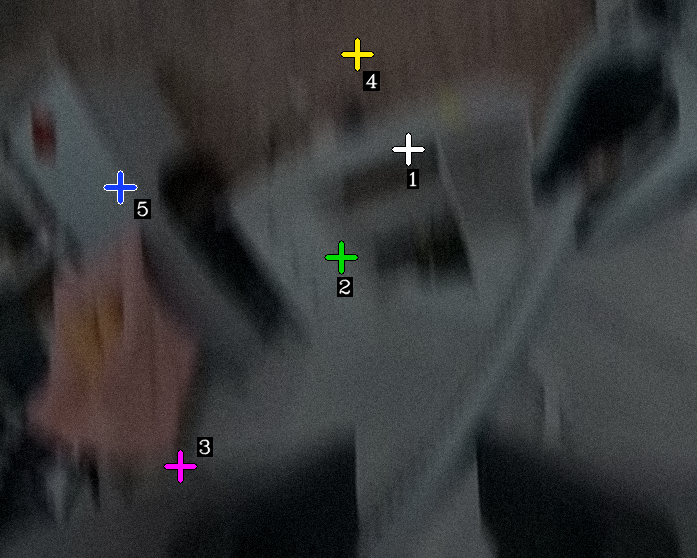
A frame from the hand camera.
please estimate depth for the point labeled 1 103 cm
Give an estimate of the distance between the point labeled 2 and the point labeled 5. 93 cm
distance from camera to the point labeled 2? 139 cm
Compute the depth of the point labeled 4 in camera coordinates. 134 cm
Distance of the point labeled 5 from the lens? 121 cm
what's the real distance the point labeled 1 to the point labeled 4 69 cm
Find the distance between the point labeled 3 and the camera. 133 cm
